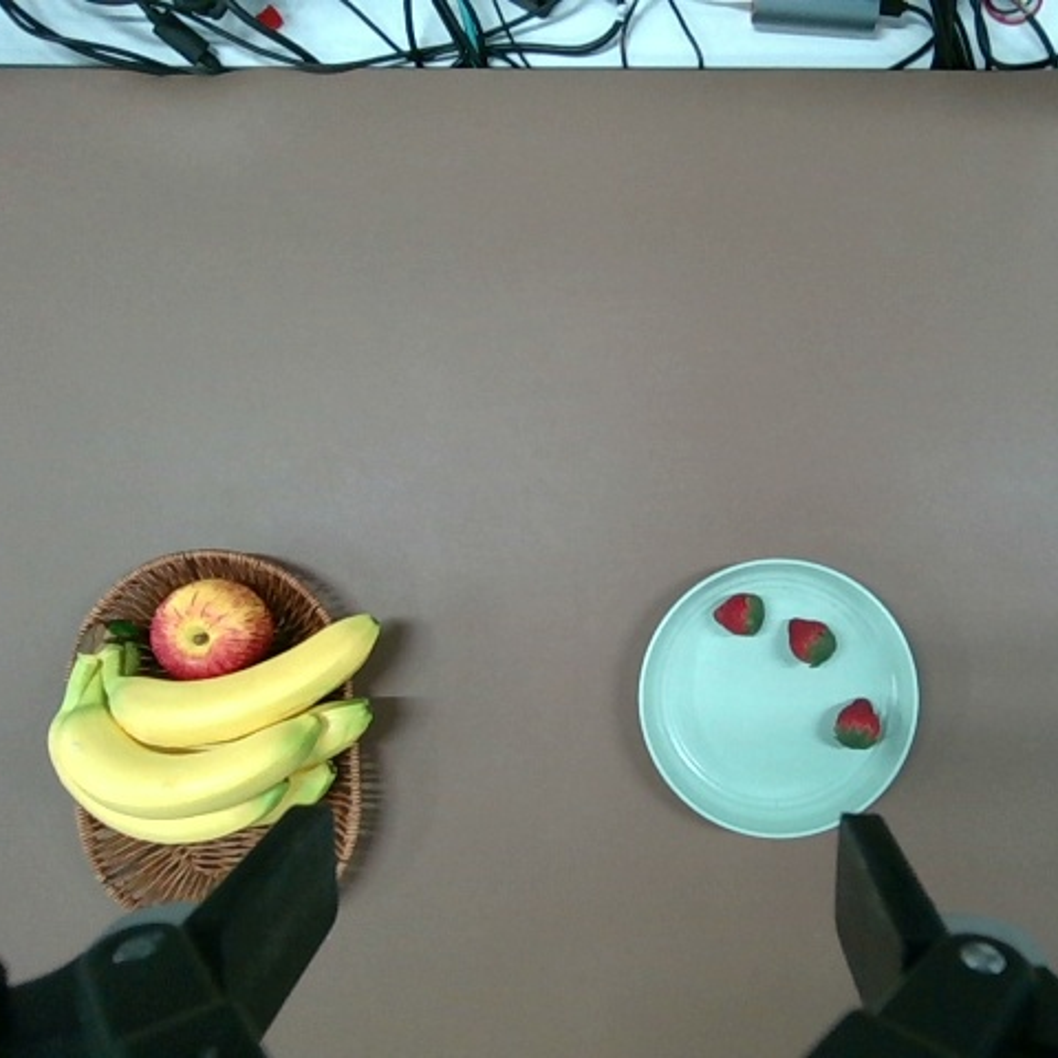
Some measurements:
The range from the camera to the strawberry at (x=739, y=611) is 61.0 centimetres.
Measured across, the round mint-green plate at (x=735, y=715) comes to 19.9 centimetres.
